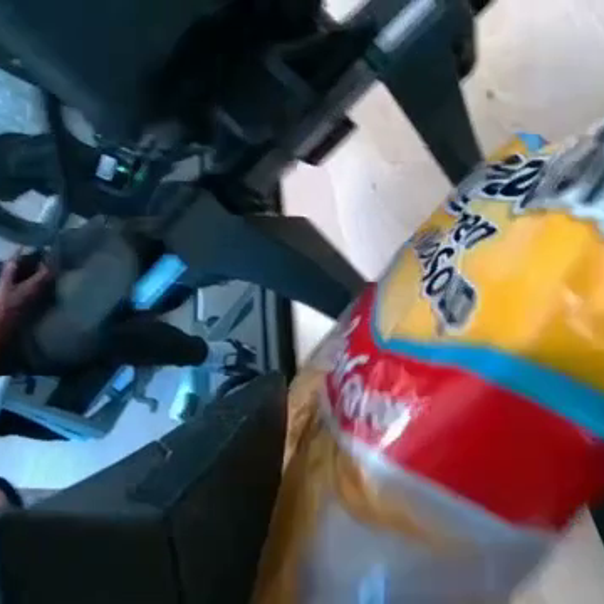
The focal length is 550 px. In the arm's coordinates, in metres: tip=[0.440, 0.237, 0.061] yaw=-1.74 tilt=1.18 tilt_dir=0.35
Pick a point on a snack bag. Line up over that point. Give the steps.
Snack bag: at (566, 307)
Where the gripper would land: (593, 455)
Gap right in the image ~ 0.045 m (measured in the arm's xy plane; from this camera angle, the point appears left of the landing spot)
Gap up in the image ~ -0.011 m (measured in the arm's xy plane; from this camera angle, the point appears above the landing spot)
Image right, in the arm's axes = (cos(yaw), sin(yaw)) = (cos(-1.74), sin(-1.74)) = (-0.168, -0.986)
Image up, in the arm's axes = (-sin(yaw), cos(yaw)) = (0.986, -0.168)
Move = gap right * image right + gap up * image up = 0.045 * (-0.168, -0.986) + (-0.011) * (0.986, -0.168) = (-0.018, -0.043) m
Target = tip + move = (0.440, 0.237) + (-0.018, -0.043) = (0.422, 0.194) m
Distance to move = sqrt((-0.018)**2 + (-0.043)**2) = 0.047 m
Lined up before moving (within 0.02 m)? 0.047 >= 0.02, so no
